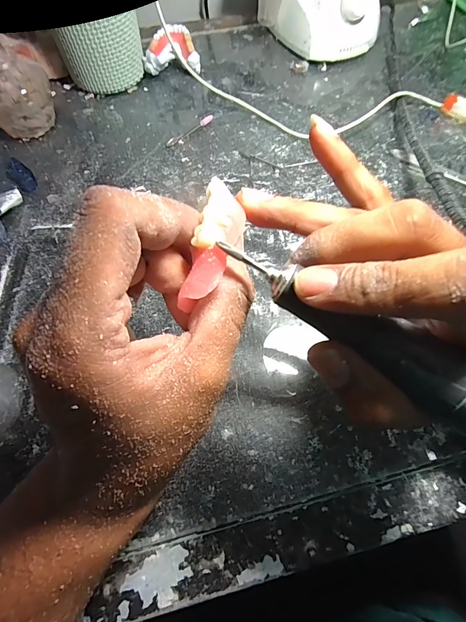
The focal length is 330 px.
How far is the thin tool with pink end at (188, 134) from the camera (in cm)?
36.1
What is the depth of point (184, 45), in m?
0.384
